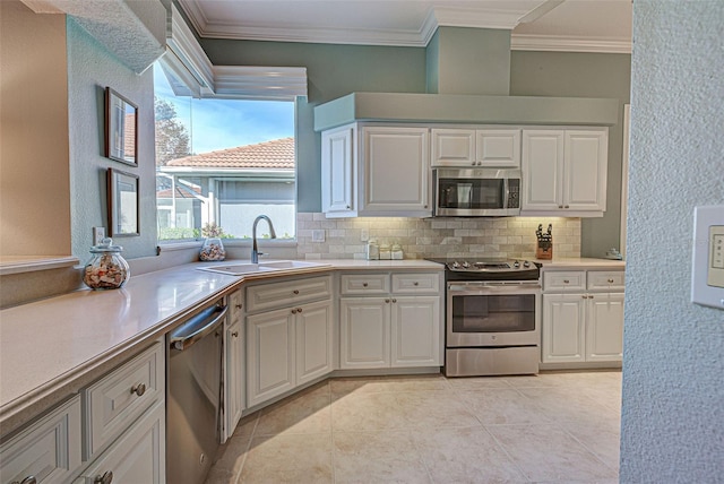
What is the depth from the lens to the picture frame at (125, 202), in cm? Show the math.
Opposite edges: (123, 171), (123, 236)
True size across the line of sight: about 36.0 cm
Apparent size = 236 - 171 = 65 px
Focal length: about 390 px
Distance from the camera = focal length * true size / apparent size = 390 * 36.0 / 65 = 216.0 cm
